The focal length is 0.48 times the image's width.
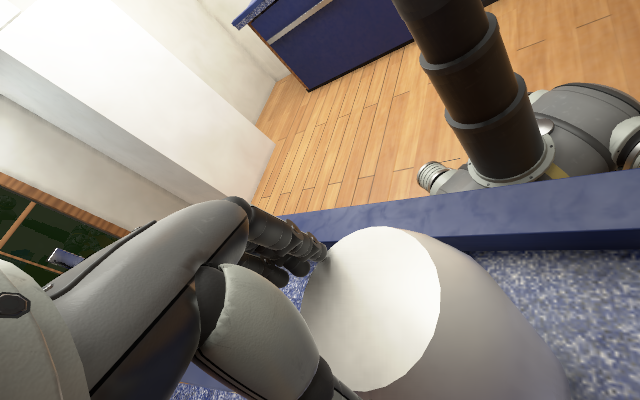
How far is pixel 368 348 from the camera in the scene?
0.140 m

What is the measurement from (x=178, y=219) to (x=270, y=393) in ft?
0.165

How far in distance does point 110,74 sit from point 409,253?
2.599m

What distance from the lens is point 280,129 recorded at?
10.707 feet

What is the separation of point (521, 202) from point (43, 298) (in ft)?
1.213

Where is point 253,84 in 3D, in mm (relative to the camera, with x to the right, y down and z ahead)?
(-811, -1409, 3854)

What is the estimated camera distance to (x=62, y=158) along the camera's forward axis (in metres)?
2.401

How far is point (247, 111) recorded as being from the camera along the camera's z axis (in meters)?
3.738

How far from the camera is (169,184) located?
9.181 feet

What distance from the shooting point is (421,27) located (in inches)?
21.08

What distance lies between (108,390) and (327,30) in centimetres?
290.7

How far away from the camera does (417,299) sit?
0.137 metres

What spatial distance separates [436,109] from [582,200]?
1803mm

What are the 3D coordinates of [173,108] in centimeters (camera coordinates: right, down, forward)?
(-112.0, -70.0, 241.6)

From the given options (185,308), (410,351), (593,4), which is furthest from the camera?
(593,4)

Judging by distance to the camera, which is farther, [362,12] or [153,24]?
[153,24]

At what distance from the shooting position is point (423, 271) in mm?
142

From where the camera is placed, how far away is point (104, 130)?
224.1 centimetres

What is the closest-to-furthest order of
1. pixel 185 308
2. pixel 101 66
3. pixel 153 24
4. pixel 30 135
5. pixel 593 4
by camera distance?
1. pixel 185 308
2. pixel 593 4
3. pixel 101 66
4. pixel 30 135
5. pixel 153 24

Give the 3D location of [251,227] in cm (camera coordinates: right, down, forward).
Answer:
(-2.7, 1.1, 12.2)

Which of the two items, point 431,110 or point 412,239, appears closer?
point 412,239

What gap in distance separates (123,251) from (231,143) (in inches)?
111.58

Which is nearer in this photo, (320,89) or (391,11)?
(391,11)
